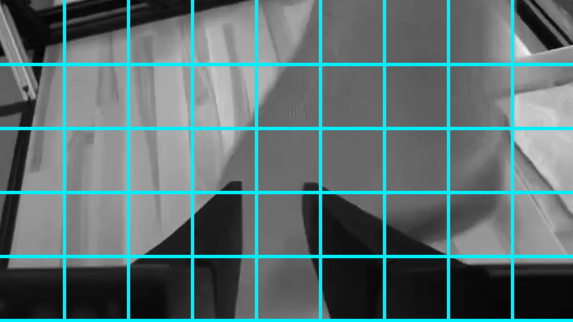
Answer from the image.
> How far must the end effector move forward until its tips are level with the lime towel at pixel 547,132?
21.9 cm.
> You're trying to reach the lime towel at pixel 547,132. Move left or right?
Right.
